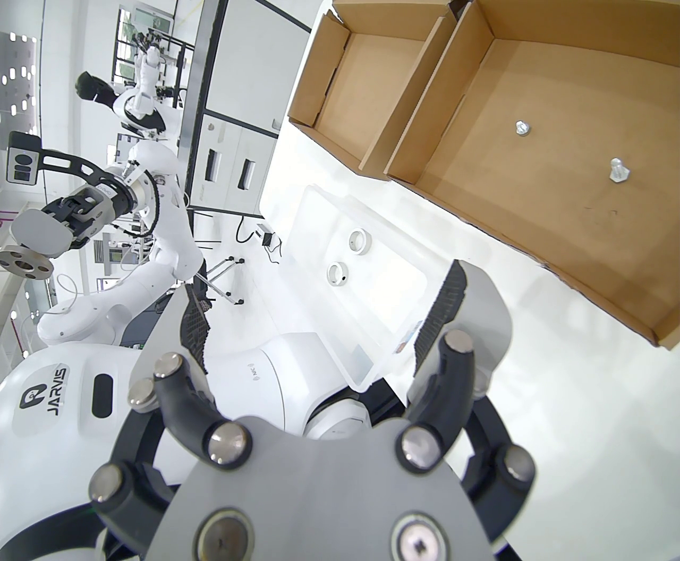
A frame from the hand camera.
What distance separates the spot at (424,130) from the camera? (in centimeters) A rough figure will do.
33 cm
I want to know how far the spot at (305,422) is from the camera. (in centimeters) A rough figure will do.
46 cm
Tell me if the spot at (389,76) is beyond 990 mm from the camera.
no
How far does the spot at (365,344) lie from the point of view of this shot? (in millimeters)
463 mm
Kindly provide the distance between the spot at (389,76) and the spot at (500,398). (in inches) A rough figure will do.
20 in
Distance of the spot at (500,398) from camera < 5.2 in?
no
